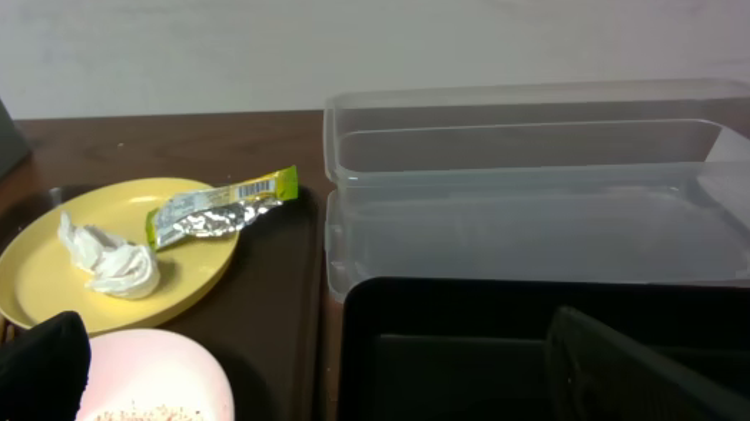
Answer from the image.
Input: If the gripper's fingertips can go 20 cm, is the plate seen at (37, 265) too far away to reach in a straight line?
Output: Yes.
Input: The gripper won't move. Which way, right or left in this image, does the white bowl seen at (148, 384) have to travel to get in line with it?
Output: Right.
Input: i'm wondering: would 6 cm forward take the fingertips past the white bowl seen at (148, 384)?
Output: No.
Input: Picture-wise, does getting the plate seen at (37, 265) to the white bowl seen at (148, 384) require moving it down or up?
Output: Down.
